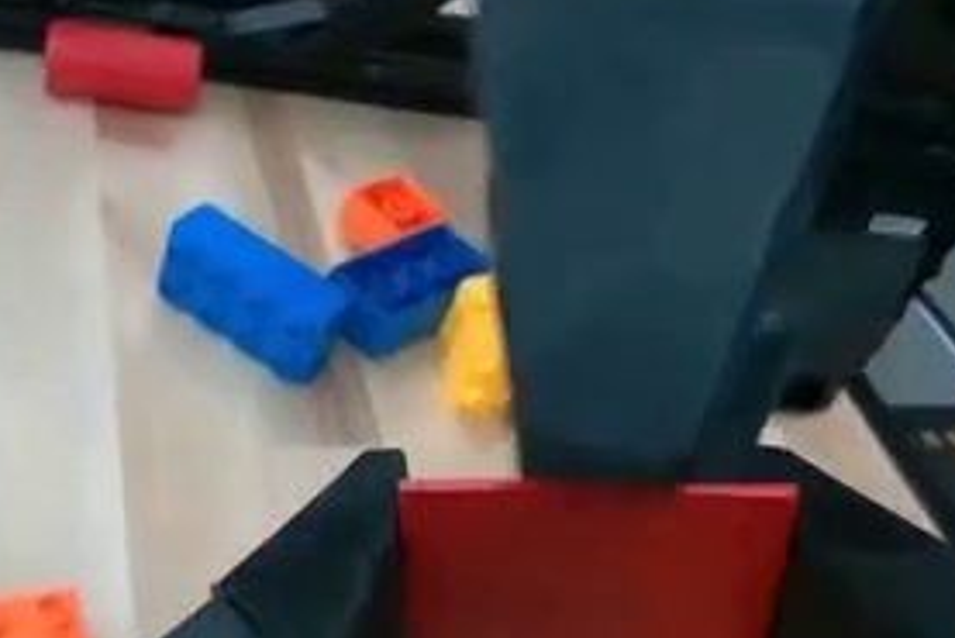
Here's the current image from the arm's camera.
> To bring the orange brick at (15, 636) into the middle of the view after focusing on the long blue block at (236, 284), should I tell the operator to pan right or left?
Left.
> If a plate must go to the right of both the red block at (587, 584) and the orange brick at (15, 636) in the image, which one must it go beside, the orange brick at (15, 636) or the red block at (587, 584)?
The red block.
> If the long blue block at (236, 284) and the red block at (587, 584) traded places in a tray, with the red block at (587, 584) moving to where the long blue block at (236, 284) is, which way in the image would the red block at (587, 584) move, right or left?
Left.
> Would it be incorrect to say the orange brick at (15, 636) sits farther from the lens than the red block at (587, 584)?
No.
